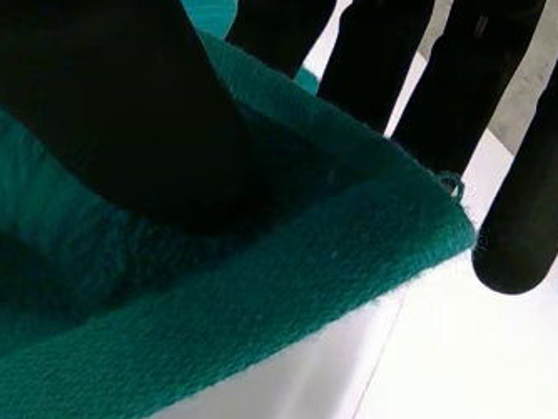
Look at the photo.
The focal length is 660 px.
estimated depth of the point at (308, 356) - 22.2 centimeters
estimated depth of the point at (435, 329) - 28.9 centimeters
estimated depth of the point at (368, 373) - 23.7 centimeters
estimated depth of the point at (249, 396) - 19.3 centimeters
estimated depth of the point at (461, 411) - 26.1 centimeters
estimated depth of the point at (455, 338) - 29.7 centimeters
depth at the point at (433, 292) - 31.0 centimeters
